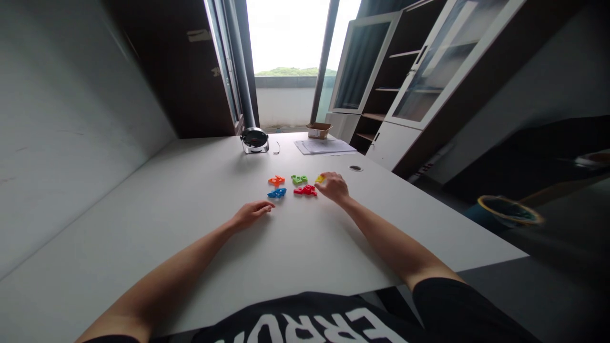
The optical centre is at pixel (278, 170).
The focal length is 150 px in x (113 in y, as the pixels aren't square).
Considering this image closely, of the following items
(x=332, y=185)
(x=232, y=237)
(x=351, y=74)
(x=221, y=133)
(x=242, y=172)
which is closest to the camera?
(x=232, y=237)

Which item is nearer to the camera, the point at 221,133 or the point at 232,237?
the point at 232,237

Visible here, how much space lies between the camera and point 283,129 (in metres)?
3.114

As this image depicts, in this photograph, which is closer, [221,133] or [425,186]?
[221,133]

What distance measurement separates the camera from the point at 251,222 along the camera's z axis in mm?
411

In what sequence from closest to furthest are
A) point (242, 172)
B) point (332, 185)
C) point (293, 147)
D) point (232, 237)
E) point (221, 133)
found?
point (232, 237) < point (332, 185) < point (242, 172) < point (293, 147) < point (221, 133)

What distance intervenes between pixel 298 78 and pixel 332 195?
3.051m

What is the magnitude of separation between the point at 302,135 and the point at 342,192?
2.652 ft

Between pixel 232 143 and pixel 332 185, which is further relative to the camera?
pixel 232 143

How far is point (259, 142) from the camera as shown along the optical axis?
82.9cm

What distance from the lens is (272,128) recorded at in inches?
126.99

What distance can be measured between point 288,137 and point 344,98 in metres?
1.411

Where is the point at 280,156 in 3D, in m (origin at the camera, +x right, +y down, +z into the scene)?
(0.014, -0.109, 0.849)

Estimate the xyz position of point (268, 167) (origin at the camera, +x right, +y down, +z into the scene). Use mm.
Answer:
(-50, -19, 731)

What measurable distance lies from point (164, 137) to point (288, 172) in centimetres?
89.1

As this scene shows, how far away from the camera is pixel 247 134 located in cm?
81.8

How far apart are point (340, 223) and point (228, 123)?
1073mm

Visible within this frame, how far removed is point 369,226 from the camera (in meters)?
0.369

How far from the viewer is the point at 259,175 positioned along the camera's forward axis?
666mm

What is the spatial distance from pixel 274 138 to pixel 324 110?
1436 millimetres

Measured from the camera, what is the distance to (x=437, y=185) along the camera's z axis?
166.9cm

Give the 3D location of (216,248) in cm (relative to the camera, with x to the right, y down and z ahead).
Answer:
(-14.6, 24.4, 35.0)

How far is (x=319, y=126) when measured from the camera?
1.058 meters
